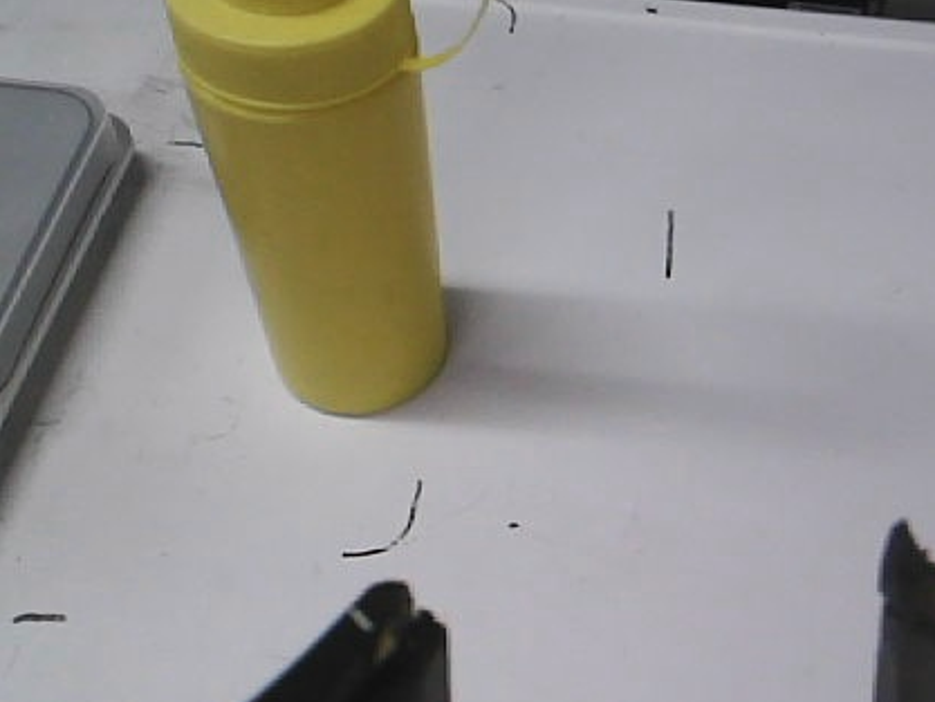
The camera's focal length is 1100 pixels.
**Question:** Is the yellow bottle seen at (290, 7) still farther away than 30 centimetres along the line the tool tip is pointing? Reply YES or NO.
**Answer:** NO

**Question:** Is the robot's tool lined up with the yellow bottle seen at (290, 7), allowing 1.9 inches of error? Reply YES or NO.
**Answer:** NO

